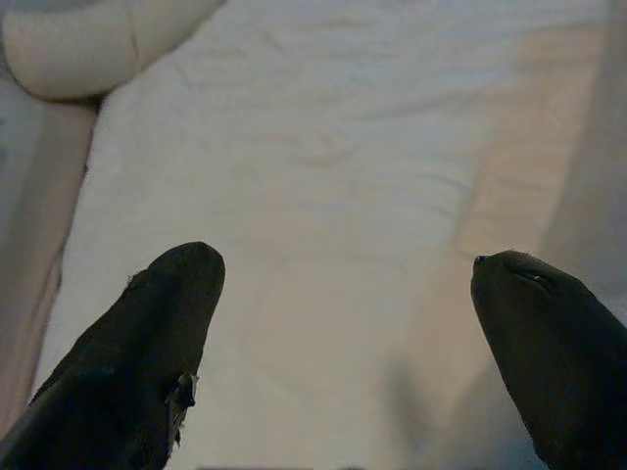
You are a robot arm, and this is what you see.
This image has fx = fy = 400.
Input: Looking at this photo, would you say the point at (357, 117) is nearer to the camera than the point at (420, 245)? Answer yes or no.
Output: no
Input: Tell me: the point at (259, 187) or the point at (154, 163), which is nearer the camera?
Output: The point at (259, 187) is closer.
Input: Distance of the point at (567, 368) from the lens?
Output: 6.7 centimeters.
Input: Does the point at (158, 283) sit beyond the 15 centimeters mark from the camera? Answer yes or no.
Output: no
Input: How far is the point at (547, 406) from me, looking through this camera?
Output: Depth: 7.2 centimeters.
